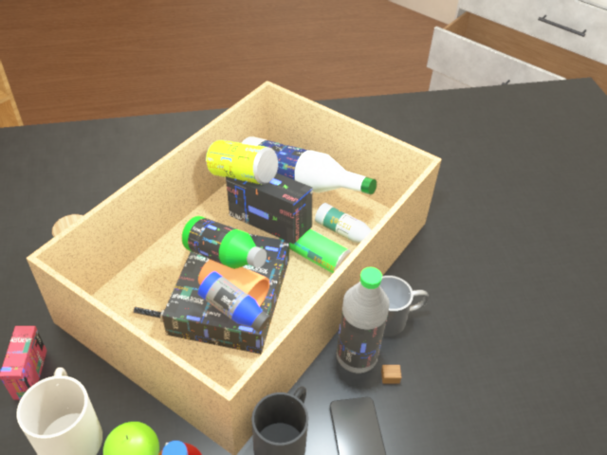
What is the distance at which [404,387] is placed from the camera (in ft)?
3.41

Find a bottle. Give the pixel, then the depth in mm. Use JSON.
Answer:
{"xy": [341, 223], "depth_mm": 1230}

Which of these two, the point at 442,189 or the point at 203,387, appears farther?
the point at 442,189

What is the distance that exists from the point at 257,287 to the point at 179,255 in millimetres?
221

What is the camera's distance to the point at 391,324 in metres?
1.08

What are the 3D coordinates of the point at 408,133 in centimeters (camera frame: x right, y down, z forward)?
(24.4, -21.9, 149.3)

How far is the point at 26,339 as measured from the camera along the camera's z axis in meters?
0.99

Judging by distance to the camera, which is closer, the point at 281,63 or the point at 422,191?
the point at 422,191

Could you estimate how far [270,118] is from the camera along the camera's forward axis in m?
1.37

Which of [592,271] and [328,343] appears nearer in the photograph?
[328,343]

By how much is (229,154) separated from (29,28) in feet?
8.58

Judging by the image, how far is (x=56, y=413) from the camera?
96.7cm

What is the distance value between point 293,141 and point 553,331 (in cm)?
63.6

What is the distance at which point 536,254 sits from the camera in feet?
4.10

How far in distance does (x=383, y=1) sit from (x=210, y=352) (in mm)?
2983

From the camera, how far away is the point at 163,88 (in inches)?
116.07

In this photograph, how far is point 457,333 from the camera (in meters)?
1.12

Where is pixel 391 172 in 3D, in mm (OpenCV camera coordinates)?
(171, -108, 1253)
